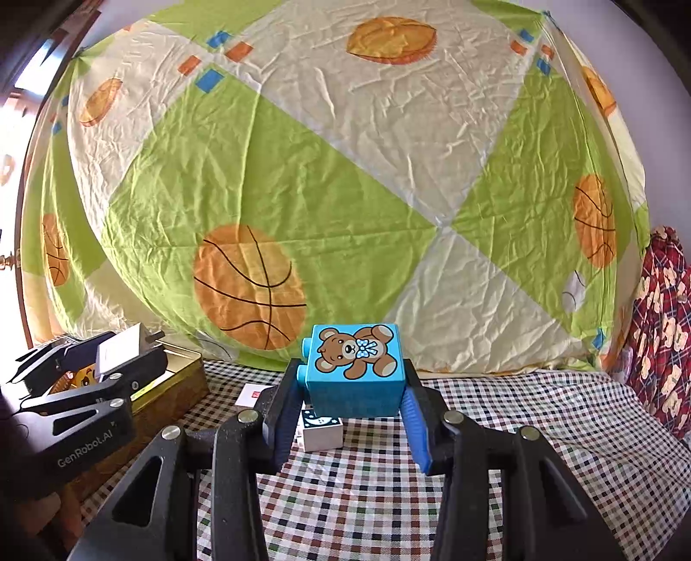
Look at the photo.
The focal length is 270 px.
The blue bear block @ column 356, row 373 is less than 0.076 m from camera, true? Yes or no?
no
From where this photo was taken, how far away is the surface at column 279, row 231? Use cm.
29.5 cm
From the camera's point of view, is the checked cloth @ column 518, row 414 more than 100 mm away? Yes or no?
yes
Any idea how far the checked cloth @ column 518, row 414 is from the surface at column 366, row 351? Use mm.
271 mm
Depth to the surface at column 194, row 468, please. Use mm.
59 mm
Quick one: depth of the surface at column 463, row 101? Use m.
0.261 m
